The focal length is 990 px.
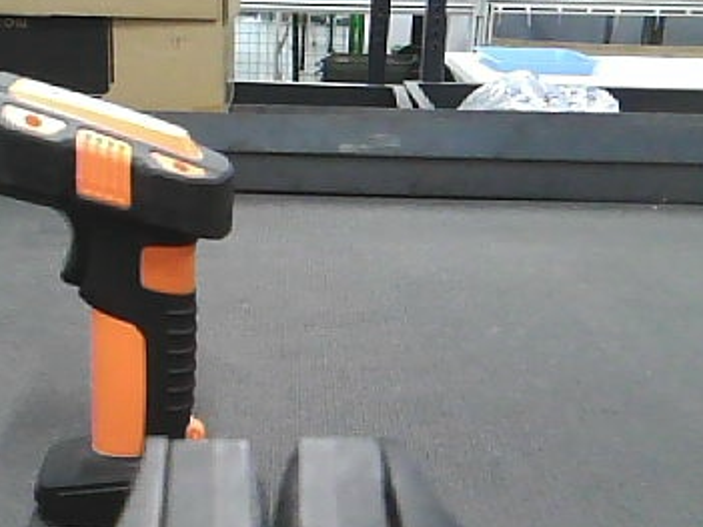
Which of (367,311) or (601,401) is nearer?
(601,401)

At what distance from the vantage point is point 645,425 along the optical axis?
537 mm

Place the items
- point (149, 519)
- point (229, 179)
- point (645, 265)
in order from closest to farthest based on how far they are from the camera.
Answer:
point (149, 519) → point (229, 179) → point (645, 265)

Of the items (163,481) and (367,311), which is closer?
(163,481)

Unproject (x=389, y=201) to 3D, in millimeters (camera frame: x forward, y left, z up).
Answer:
(963, -36, 60)

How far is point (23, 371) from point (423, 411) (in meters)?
0.23

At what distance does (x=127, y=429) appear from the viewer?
1.399 feet

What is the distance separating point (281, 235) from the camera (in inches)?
33.20

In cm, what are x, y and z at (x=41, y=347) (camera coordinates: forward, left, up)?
(59.8, 19.1, -5.2)

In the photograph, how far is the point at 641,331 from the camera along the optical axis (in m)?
0.67

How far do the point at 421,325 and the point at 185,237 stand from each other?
11.50 inches

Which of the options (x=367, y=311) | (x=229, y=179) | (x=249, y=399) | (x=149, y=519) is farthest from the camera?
(x=367, y=311)

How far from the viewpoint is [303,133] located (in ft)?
3.20

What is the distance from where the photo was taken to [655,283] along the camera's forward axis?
757mm

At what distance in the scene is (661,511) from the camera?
456 mm

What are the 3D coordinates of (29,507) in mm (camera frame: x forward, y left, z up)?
(430, 142, -108)

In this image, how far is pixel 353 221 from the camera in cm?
89.8

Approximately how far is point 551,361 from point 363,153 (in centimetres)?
41.4

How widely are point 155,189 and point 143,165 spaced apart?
0.41 inches

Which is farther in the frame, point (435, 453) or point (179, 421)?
point (435, 453)

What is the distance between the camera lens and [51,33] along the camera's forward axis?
976 millimetres

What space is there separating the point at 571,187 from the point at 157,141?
659mm

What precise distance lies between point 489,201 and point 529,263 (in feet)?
0.62
